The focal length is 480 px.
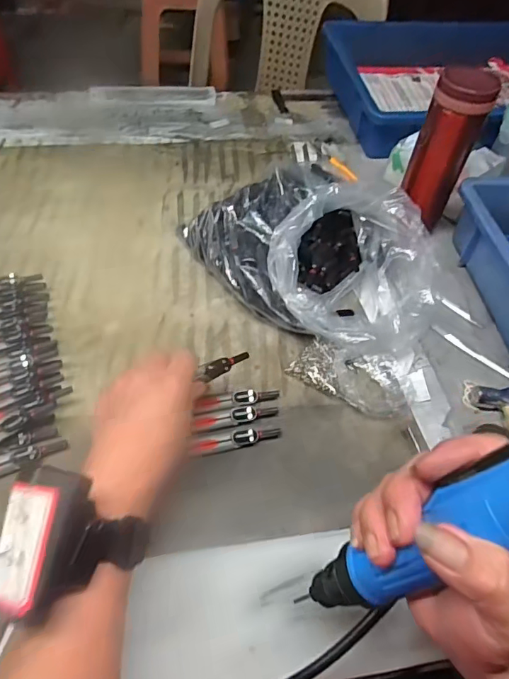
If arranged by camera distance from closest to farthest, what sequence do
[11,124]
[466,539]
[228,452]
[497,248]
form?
[466,539] < [228,452] < [497,248] < [11,124]

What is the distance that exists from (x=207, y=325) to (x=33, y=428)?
0.194m

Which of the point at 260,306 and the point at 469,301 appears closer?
the point at 260,306

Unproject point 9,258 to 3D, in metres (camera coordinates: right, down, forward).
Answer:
(-0.277, -0.091, 0.534)

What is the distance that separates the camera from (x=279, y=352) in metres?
0.491

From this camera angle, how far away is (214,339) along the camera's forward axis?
19.46 inches

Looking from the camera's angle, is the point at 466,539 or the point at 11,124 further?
the point at 11,124

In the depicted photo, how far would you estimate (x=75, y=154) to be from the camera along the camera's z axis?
66.5cm

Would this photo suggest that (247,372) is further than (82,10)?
No

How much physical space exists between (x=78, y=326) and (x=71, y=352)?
35 mm

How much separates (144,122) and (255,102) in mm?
196

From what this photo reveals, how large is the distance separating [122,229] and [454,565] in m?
0.504

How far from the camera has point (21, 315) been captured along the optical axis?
45.7 centimetres

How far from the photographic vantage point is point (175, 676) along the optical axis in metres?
0.309

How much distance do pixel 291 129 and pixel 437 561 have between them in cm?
69.7

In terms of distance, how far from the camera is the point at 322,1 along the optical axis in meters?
0.973

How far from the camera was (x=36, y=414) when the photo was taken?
1.307 feet

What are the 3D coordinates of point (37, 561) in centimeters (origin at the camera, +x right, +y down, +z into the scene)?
(-10.2, 10.4, 22.2)

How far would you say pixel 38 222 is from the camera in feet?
1.882

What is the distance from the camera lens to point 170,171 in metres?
0.659

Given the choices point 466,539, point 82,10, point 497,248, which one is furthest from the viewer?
point 82,10

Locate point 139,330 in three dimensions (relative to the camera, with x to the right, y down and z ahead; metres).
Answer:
(-0.118, -0.009, 0.487)

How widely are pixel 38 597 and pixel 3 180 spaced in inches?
22.05
